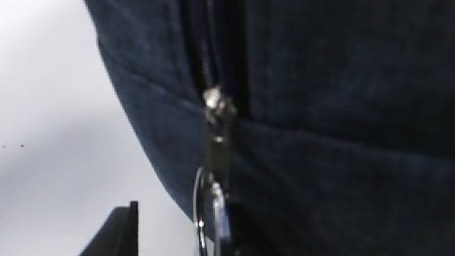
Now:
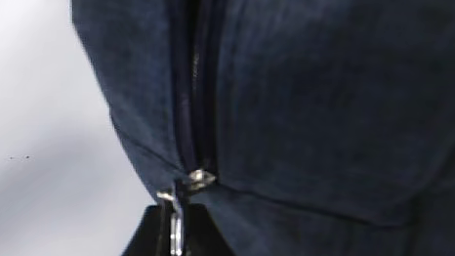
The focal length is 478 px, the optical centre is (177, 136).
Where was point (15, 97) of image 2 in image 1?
[13, 84]
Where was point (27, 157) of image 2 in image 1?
[19, 148]
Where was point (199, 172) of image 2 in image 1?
[216, 94]
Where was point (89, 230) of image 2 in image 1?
[81, 231]
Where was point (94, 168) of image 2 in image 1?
[94, 160]
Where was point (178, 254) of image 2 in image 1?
moved
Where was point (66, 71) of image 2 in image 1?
[74, 58]
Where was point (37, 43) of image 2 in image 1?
[45, 31]
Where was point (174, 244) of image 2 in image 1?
moved
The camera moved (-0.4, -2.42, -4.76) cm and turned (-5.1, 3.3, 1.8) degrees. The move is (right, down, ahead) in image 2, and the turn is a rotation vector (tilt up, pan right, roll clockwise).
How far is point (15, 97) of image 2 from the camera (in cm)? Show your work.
Same point in image 1: (13, 84)
Lens distortion: small
With the camera's turn undone = (13, 84) rotated by (5.1, -3.3, -1.8) degrees = (-23, 45)
Parallax in y = 45 - 97 = -52 px
Pixels from centre = 45 - 136 = -91 px
Depth = (focal length · move down - pixels from centre · move ahead) / parallax = (478 · (-2.42) - (-91) · (-4.76)) / (-52) = (-1156.76 - 433.16) / (-52) = -1589.92 / (-52) = 30.6 cm
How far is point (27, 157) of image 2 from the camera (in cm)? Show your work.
Same point in image 1: (19, 148)
Lens distortion: small
With the camera's turn undone = (19, 148) rotated by (5.1, -3.3, -1.8) degrees = (-13, 111)
Parallax in y = 111 - 157 = -46 px
Pixels from centre = 111 - 136 = -25 px
Depth = (focal length · move down - pixels from centre · move ahead) / parallax = (478 · (-2.42) - (-25) · (-4.76)) / (-46) = (-1156.76 - 119) / (-46) = -1275.76 / (-46) = 27.7 cm
